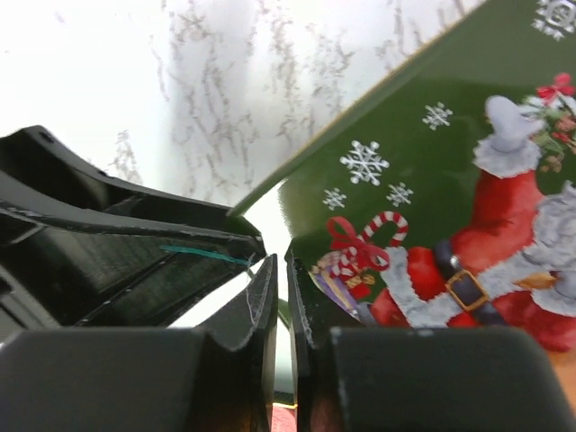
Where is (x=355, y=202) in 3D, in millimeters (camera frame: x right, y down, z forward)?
(28, -6, 142)

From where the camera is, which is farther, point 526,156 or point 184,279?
point 184,279

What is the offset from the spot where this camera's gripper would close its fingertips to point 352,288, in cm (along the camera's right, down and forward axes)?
(3.0, 1.0, 0.2)

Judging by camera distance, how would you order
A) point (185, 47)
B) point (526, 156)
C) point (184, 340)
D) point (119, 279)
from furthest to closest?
point (185, 47)
point (119, 279)
point (526, 156)
point (184, 340)

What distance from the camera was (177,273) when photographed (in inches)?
6.06

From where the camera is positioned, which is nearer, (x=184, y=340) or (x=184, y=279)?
(x=184, y=340)

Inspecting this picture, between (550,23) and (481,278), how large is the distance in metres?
0.086

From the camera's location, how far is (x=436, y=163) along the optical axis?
0.421 feet

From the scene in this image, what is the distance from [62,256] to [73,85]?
0.211 m

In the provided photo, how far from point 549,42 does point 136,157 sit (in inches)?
10.20

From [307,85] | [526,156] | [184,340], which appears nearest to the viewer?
[184,340]

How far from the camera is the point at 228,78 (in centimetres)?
22.9

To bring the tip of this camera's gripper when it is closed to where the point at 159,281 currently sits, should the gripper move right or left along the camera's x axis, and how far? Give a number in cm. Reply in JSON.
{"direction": "left", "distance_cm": 5.3}

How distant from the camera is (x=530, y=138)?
116mm

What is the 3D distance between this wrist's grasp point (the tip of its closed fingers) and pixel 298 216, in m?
0.023

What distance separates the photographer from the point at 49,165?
0.546ft

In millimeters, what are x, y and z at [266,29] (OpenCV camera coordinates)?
(-12, -114, 212)

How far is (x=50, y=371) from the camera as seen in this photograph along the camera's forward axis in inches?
1.24

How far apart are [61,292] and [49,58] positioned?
0.248 metres

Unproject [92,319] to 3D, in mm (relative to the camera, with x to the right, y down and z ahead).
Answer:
(-81, 43, 145)

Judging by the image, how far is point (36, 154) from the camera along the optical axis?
16.4 cm

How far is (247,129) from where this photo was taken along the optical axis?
0.230 meters

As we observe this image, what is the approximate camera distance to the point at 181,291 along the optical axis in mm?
157

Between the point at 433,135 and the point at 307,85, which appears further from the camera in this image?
the point at 307,85

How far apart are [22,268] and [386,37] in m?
0.199

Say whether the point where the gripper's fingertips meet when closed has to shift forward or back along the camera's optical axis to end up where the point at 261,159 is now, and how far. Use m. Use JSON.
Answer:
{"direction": "forward", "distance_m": 0.081}

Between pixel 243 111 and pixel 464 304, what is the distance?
170 mm
